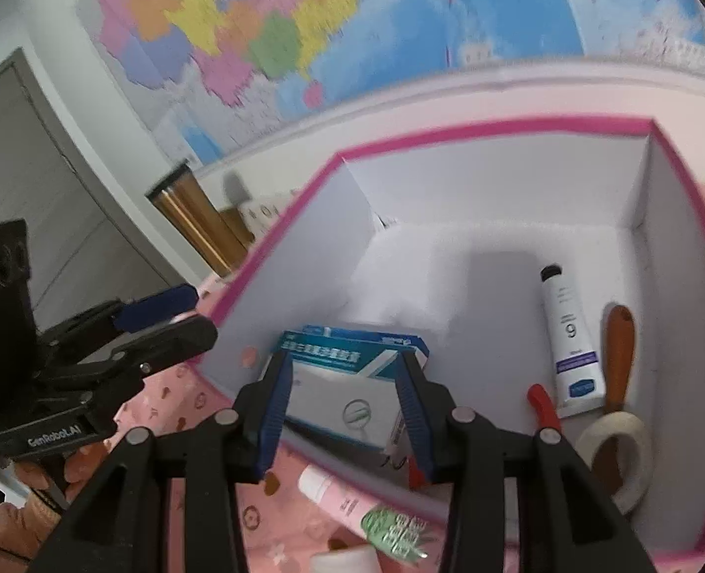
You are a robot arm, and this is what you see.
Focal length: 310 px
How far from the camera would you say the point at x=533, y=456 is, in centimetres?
6.1 centimetres
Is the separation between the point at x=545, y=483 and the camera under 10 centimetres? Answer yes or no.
yes
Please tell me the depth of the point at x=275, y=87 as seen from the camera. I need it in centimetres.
29.5 centimetres
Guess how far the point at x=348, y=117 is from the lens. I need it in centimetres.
29.0 centimetres
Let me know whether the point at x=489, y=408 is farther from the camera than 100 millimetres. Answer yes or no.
yes
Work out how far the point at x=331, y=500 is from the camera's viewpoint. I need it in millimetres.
146 millimetres
